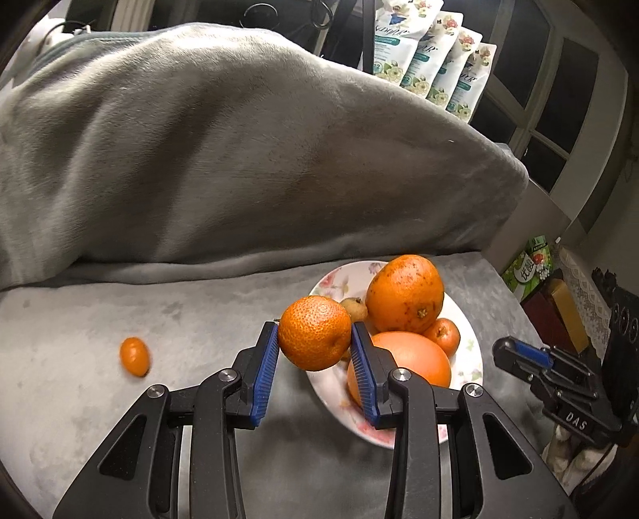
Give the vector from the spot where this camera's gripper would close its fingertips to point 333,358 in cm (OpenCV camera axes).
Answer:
(0.9, 0.8, -2.4)

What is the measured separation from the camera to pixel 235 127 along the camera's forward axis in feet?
0.463

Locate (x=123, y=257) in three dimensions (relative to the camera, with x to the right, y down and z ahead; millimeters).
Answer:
(-183, -7, 181)

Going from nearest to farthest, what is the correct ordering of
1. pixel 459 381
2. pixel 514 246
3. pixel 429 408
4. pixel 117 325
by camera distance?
pixel 429 408 → pixel 117 325 → pixel 459 381 → pixel 514 246

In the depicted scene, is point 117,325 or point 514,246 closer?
point 117,325

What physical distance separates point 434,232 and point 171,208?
31.2 cm

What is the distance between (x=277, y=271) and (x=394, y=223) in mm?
145

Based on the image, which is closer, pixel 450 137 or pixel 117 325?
pixel 117 325

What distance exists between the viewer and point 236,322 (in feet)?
0.624

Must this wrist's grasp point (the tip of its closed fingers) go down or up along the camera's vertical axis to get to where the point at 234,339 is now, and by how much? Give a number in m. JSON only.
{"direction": "down", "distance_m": 0.024}

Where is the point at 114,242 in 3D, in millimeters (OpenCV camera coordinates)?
(-177, -21, 163)

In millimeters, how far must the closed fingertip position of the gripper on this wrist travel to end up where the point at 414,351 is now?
67

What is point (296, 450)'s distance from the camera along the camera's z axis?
0.132 meters

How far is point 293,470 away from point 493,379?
232 mm

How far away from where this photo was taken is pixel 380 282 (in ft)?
0.621

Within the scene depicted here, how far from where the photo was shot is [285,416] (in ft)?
0.487

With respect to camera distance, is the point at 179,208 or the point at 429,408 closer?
the point at 429,408

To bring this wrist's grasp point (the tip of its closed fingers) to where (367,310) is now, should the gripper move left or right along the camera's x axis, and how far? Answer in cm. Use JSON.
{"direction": "right", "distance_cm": 4.3}

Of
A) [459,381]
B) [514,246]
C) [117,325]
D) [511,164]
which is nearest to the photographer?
[117,325]

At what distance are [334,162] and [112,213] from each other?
179mm

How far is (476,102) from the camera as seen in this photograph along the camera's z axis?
1.073 ft

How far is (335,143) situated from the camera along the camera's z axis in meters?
0.166

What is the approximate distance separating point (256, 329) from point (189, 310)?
59 mm

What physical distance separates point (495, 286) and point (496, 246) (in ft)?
0.647

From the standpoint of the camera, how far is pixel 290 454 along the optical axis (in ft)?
0.424

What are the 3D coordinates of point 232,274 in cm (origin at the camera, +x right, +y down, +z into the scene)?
(-8.0, 0.8, 22.8)

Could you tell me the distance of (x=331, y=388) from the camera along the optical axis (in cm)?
15.0
